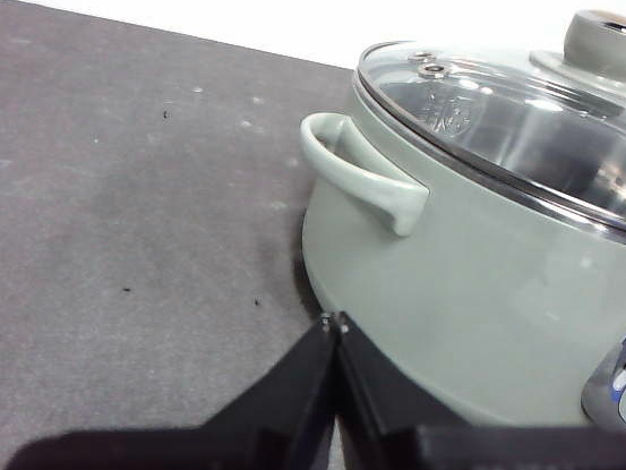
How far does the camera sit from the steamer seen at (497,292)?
Maybe 20.4 centimeters.
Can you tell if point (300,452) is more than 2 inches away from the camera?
Yes.
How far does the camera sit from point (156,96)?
51.8 centimeters.
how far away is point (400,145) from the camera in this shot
It's about 21.9 centimeters away.
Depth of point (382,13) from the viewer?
Roughly 75.1 centimeters from the viewpoint.
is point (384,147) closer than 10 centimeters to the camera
No.
